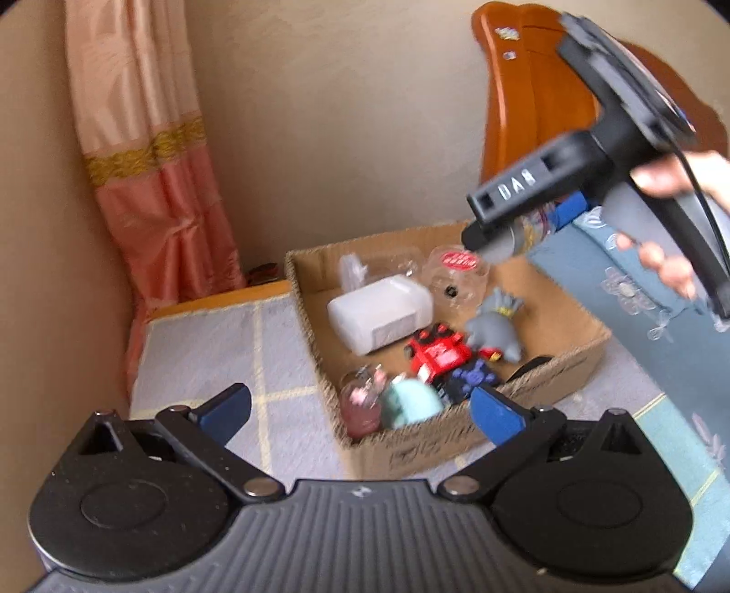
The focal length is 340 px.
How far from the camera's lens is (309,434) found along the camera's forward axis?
0.274 m

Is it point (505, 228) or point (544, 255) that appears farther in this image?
point (544, 255)

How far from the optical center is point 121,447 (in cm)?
6.4

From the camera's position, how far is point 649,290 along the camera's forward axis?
56.2 centimetres

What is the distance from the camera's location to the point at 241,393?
0.408 feet

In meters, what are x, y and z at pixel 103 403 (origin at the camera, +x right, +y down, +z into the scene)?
(-0.462, 0.173, 0.459)

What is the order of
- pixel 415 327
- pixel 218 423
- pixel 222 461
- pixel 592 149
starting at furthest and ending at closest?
1. pixel 415 327
2. pixel 592 149
3. pixel 218 423
4. pixel 222 461

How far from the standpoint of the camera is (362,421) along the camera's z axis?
225 millimetres

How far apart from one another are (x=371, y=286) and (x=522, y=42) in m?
0.823

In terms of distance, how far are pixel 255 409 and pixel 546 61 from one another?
3.327 feet

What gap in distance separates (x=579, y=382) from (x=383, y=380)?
0.623 ft

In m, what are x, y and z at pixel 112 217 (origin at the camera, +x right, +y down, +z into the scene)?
(-0.461, -0.163, 0.486)

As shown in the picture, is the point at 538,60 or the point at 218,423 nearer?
the point at 218,423

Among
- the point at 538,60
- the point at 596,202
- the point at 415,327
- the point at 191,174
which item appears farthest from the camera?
the point at 538,60

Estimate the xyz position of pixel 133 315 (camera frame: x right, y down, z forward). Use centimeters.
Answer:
(-50.3, 2.1, 62.7)

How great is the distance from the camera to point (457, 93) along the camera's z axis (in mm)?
785

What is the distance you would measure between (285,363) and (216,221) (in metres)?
0.483

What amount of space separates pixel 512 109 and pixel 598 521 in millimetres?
876

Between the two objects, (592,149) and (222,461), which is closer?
(222,461)

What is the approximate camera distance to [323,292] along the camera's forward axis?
0.406m

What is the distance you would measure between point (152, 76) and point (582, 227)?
0.999 metres

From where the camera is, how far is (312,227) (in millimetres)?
955

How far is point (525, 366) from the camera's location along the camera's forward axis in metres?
0.290
